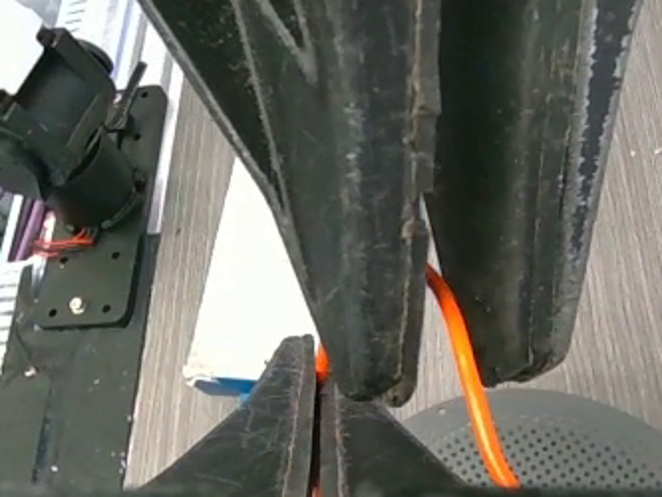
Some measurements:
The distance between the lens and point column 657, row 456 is 336 mm.
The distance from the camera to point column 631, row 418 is 347 mm.
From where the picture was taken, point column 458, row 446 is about 359 mm away.
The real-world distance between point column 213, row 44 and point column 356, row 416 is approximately 54 mm.
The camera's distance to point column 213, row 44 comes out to 106 mm.
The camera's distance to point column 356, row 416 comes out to 103 mm.
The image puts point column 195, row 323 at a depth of 503 mm.
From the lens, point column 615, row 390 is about 418 mm away.
